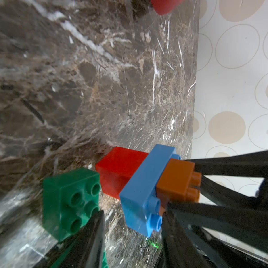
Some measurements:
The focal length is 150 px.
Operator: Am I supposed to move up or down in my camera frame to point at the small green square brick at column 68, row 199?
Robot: Up, toward the small green square brick at column 68, row 199.
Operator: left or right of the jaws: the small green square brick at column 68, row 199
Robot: left
